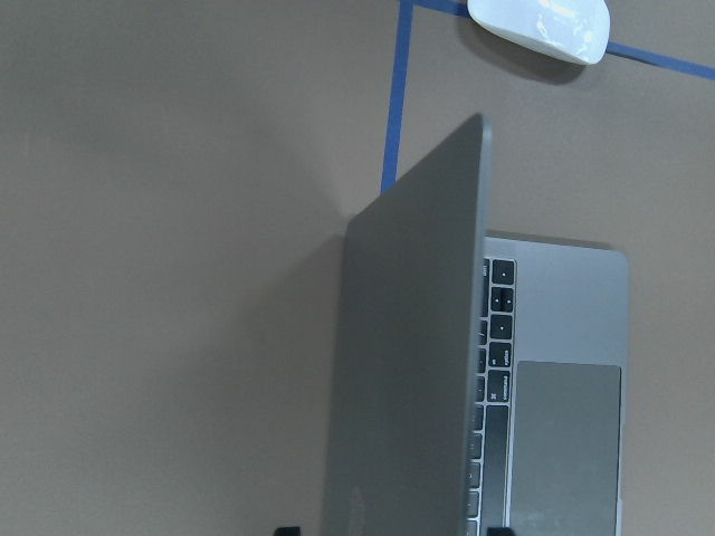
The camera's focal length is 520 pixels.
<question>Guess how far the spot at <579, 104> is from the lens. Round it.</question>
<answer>0.39 m.</answer>
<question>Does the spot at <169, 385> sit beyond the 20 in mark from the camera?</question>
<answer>No.</answer>
